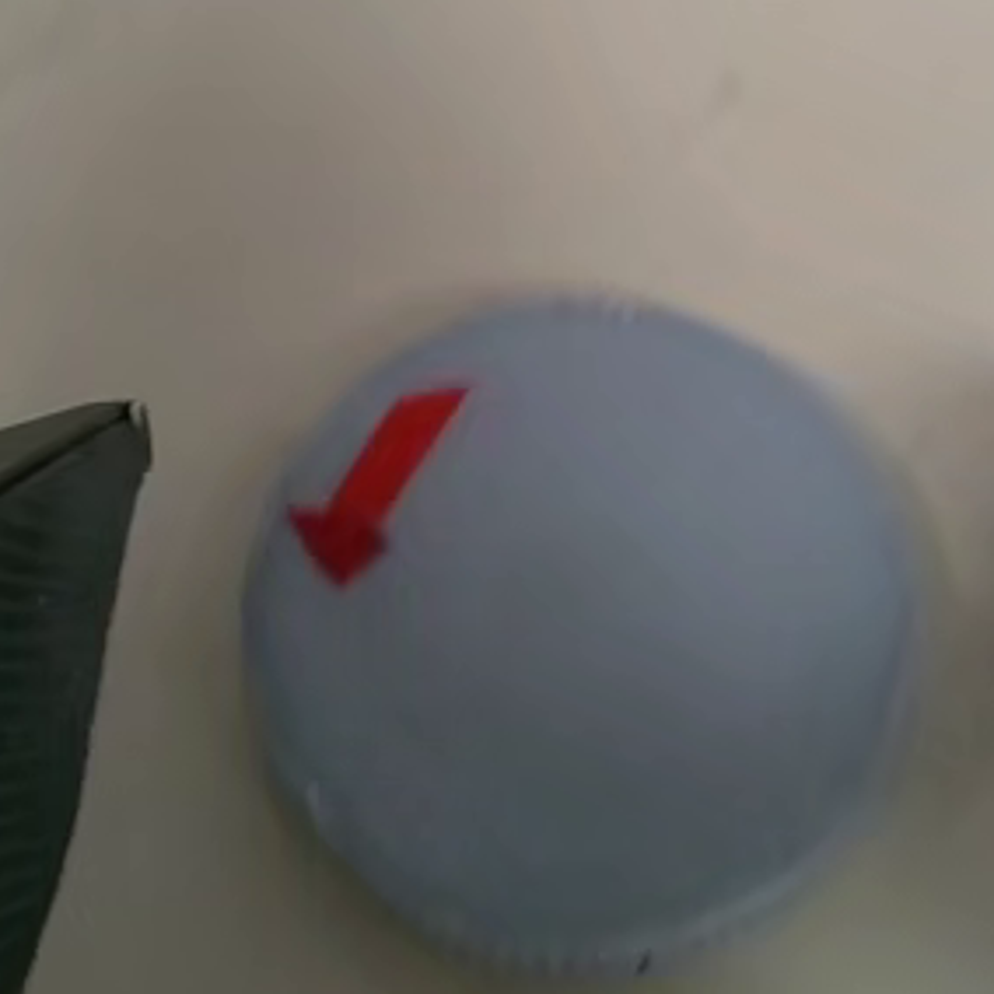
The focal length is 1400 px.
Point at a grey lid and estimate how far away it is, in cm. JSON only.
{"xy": [586, 719], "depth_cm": 9.3}
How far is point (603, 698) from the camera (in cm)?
9.4
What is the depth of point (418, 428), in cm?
10.6
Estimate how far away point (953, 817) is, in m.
0.091
